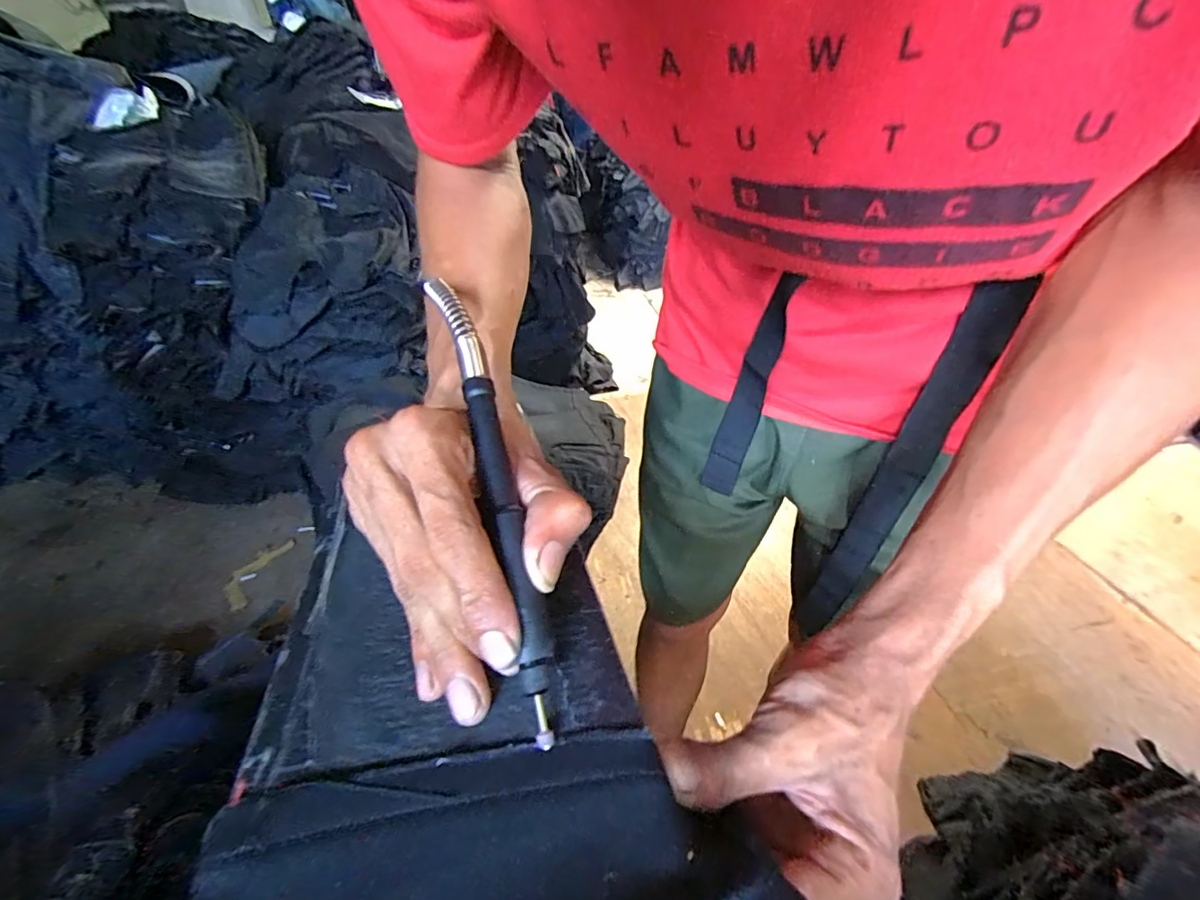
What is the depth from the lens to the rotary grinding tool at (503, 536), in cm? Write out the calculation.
Opposite edges: (440, 280), (554, 742)
Physical span across the line of sight: about 20.1 cm
Span in pixels = sqrt((554 - 440)^2 + (742 - 280)^2) = 476 px
Focal length: about 500 px
Depth = focal length * physical span / span in pixels = 500 * 20.1 / 476 = 21.1 cm
